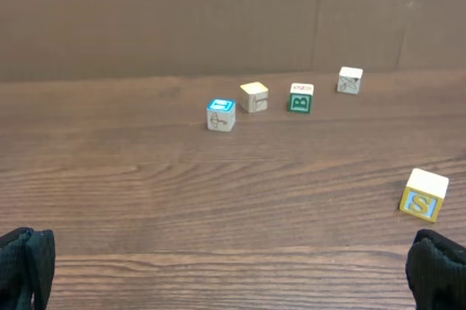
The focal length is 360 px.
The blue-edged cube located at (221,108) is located 14.1 inches from the end effector's fingertips.
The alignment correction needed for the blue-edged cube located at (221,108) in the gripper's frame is 0.2 inches right and 4.3 inches down.
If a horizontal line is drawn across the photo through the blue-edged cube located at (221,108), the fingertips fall below it.
